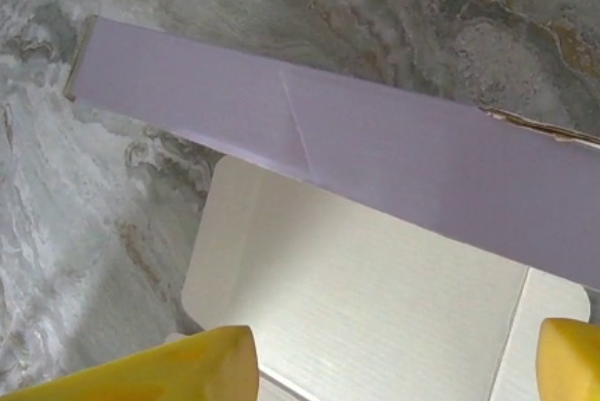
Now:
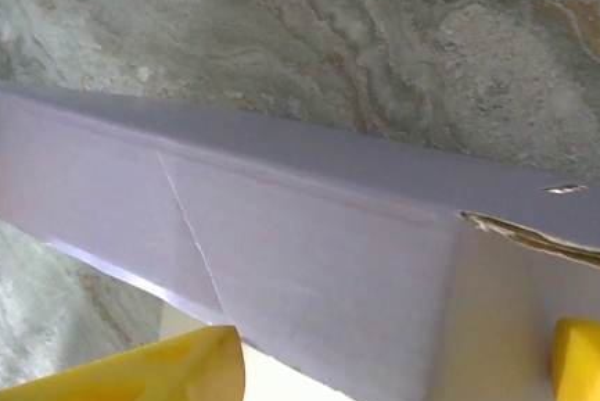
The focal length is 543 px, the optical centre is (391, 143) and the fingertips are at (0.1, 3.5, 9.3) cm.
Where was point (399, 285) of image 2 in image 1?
[439, 149]
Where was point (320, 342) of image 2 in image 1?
[379, 183]
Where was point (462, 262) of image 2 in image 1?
[477, 135]
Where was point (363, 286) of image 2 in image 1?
[417, 151]
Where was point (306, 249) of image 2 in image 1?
[382, 132]
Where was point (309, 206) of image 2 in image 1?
[387, 107]
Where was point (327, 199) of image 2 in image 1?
[399, 102]
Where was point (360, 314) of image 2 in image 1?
[409, 165]
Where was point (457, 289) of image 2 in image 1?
[473, 150]
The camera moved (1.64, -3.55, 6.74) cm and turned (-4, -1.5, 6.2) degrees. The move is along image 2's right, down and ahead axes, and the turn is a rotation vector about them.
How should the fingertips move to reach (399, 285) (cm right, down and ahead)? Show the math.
Match in image 1: (439, 149)
Lens distortion: small
Corrected for the turn = (439, 149) rotated by (4, 1.5, -6.2) degrees = (452, 105)
Disparity in y = 105 - 285 = -180 px
Pixels from centre = 105 - 143 = -38 px
Depth = (focal length × move down - pixels from centre × move ahead) / disparity = (543 × (-3.55) - (-38) × 6.74) / (-180) = (-1927.65 - (-256.12)) / (-180) = -1671.53 / (-180) = 9.3 cm
Right of the camera = (x - centre x) × depth / focal length = (399 - 391) × 9.3 / 543 = 0.1 cm
Down from the camera = (y - centre y) × depth / focal length = (285 - 143) × 9.3 / 543 = 2.4 cm
Offset = (right, down, depth) - fingertips = (0.1, 2.4, 9.3) - (0.1, 3.5, 9.3) = (0.0, -1.1, 0.0) cm
Would closing now pinch that exact spot? maybe
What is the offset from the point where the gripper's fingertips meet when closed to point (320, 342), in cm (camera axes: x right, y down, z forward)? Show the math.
Match in image 1: (379, 183)
Lens distortion: small
Corrected for the turn = (379, 183) rotated by (4, 1.5, -6.2) degrees = (396, 145)
Disparity in y = 145 - 342 = -197 px
Pixels from centre = 145 - 143 = 2 px
Depth = (focal length × move down - pixels from centre × move ahead) / disparity = (543 × (-3.55) - 2 × 6.74) / (-197) = (-1927.65 - 13.48) / (-197) = -1941.13 / (-197) = 9.9 cm
Right of the camera = (x - centre x) × depth / focal length = (320 - 391) × 9.9 / 543 = -1.3 cm
Down from the camera = (y - centre y) × depth / focal length = (342 - 143) × 9.9 / 543 = 3.6 cm
Offset = (right, down, depth) - fingertips = (-1.3, 3.6, 9.9) - (0.1, 3.5, 9.3) = (-1.4, 0.1, 0.6) cm
Would closing now pinch that exact spot? yes
